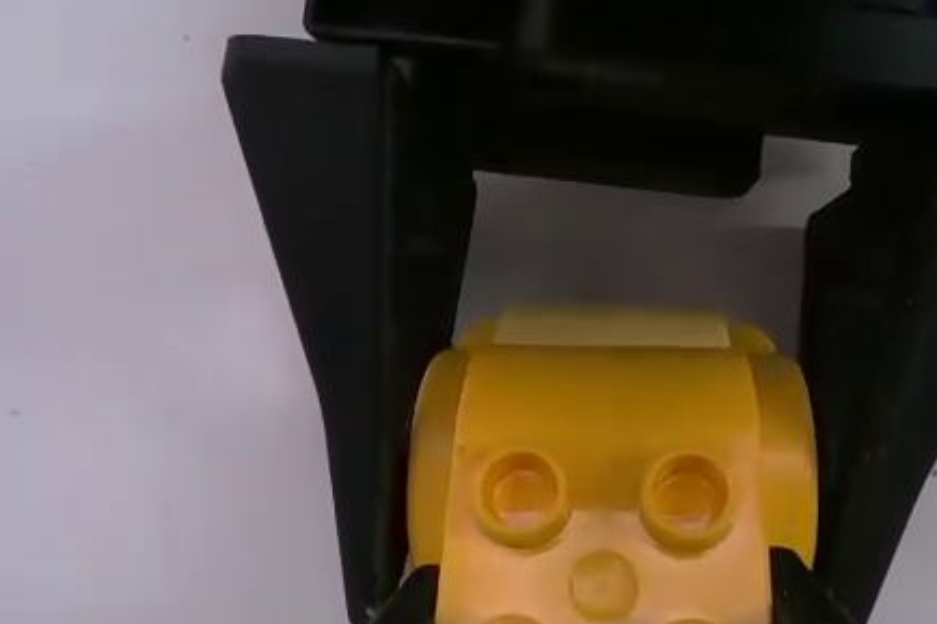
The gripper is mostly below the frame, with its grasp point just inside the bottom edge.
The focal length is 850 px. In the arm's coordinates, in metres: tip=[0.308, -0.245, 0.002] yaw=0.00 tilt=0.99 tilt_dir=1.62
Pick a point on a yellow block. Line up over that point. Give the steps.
Yellow block: pixel (603, 493)
Where the gripper would land: (599, 607)
Gap right in the image ≈ 0.001 m
Gap up in the image ≈ 0.008 m
Image right, in the arm's axes = (cos(yaw), sin(yaw)) = (cos(0.00), sin(0.00)) = (1.000, 0.000)
Image up, in the arm's axes = (-sin(yaw), cos(yaw)) = (0.000, 1.000)
Move = gap right * image right + gap up * image up = 0.001 * (1.000, 0.000) + 0.008 * (0.000, 1.000) = (0.001, 0.008) m
Goal = tip + move = (0.308, -0.245) + (0.001, 0.008) = (0.309, -0.237) m
Distance to move = sqrt(0.001^2 + 0.008^2) = 0.008 m
Already lined up (within 0.02 m)? 0.008 < 0.02, so yes
